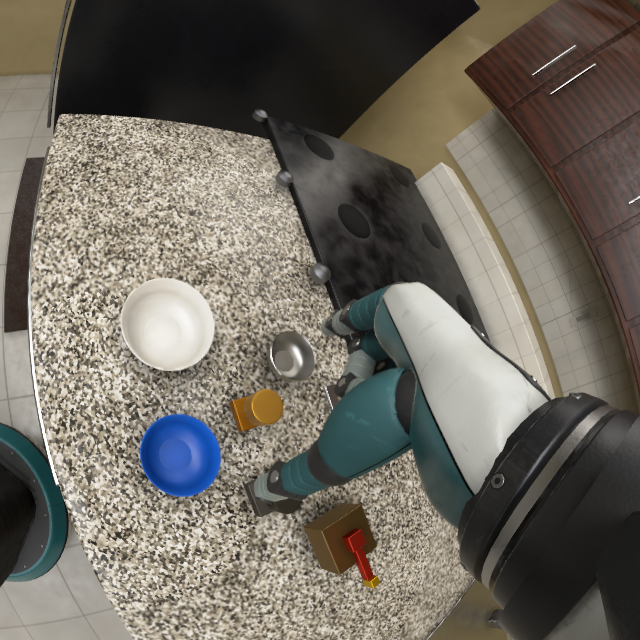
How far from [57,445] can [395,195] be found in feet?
3.913

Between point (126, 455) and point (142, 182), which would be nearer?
point (126, 455)

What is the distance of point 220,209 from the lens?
61.1 cm

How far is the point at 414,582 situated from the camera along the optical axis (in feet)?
1.728

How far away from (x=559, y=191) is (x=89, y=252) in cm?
174.5

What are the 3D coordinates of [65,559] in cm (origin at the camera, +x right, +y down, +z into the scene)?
(-95.5, 89.8, 67.2)

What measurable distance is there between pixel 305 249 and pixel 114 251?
1.357 ft

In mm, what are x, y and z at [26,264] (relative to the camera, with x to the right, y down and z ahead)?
(-1294, -245, 966)

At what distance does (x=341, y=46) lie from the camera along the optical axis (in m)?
1.257

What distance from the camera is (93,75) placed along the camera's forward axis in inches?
35.15

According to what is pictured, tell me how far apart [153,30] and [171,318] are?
1.400m

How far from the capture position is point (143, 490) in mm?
345

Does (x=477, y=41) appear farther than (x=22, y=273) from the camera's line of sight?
Yes

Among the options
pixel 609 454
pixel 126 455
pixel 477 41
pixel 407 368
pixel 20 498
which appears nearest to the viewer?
pixel 609 454

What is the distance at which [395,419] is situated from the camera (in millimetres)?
93

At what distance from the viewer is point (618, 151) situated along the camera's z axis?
834mm

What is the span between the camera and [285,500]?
37.9cm

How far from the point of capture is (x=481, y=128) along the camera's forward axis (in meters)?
1.806

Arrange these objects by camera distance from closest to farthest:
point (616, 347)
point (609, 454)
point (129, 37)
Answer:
point (609, 454) → point (129, 37) → point (616, 347)

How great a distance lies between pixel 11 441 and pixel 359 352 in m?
1.133

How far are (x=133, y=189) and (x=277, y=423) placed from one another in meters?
0.510

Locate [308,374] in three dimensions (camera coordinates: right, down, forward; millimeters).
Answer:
(-20, 94, 545)
